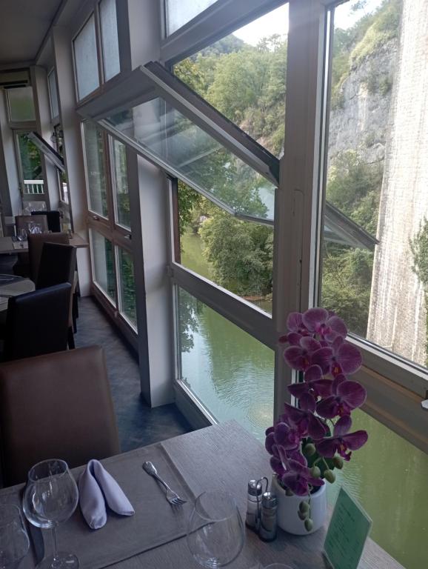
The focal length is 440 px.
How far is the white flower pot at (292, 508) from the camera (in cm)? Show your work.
Endpoints: (273, 476), (320, 528)
Actual size ≈ 15.4 cm
Apparent size = √((320 - 273)² + (528 - 476)²) = 70 px
Distance from the camera = focal length · actual size / apparent size = 440 · 15.4 / 70 = 96.8 cm
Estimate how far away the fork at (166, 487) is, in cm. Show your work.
Endpoints: (142, 463), (180, 505)
Actual size ≈ 14.4 cm
Apparent size = √((180 - 142)² + (505 - 463)²) = 57 px
Distance from the camera = focal length · actual size / apparent size = 440 · 14.4 / 57 = 111.2 cm
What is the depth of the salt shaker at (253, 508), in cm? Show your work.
Endpoints: (255, 480), (252, 530)
Actual size ≈ 11.3 cm
Apparent size = √((255 - 252)² + (530 - 480)²) = 50 px
Distance from the camera = focal length · actual size / apparent size = 440 · 11.3 / 50 = 99.4 cm
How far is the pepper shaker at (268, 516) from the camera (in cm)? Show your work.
Endpoints: (270, 491), (267, 541)
Actual size ≈ 10.9 cm
Apparent size = √((270 - 267)² + (541 - 491)²) = 50 px
Distance from the camera = focal length · actual size / apparent size = 440 · 10.9 / 50 = 95.9 cm
